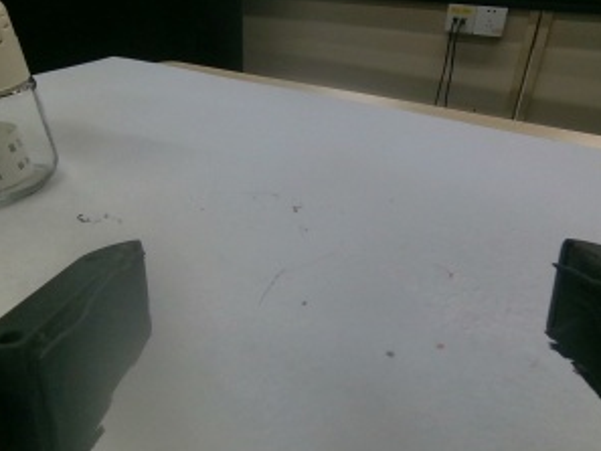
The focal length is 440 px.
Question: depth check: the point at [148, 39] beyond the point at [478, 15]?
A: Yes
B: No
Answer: B

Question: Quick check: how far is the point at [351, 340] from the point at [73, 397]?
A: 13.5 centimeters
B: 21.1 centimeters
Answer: A

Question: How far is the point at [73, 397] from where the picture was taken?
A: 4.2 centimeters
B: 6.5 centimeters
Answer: B

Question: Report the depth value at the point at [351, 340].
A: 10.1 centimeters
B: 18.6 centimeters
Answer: B

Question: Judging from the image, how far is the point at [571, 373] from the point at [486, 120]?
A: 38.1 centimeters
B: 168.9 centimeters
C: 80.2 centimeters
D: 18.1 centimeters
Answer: A

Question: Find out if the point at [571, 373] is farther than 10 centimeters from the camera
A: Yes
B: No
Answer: A

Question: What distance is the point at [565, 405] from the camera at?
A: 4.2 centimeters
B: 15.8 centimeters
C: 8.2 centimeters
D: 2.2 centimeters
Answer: B

